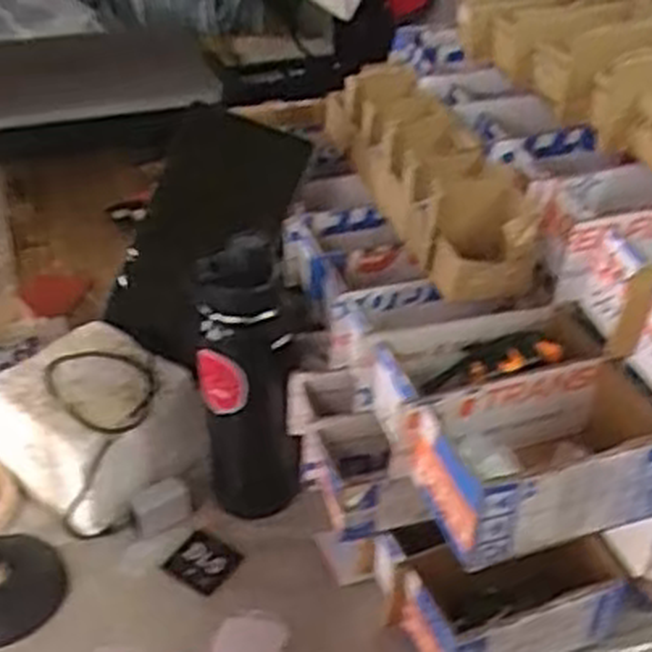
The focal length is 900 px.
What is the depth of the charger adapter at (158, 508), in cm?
80.7
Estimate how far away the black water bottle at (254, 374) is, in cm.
78.5
